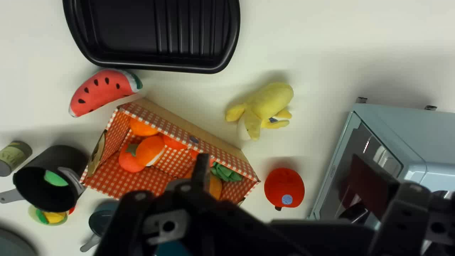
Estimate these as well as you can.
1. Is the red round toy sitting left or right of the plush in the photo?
Right
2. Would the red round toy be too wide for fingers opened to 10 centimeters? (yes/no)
No
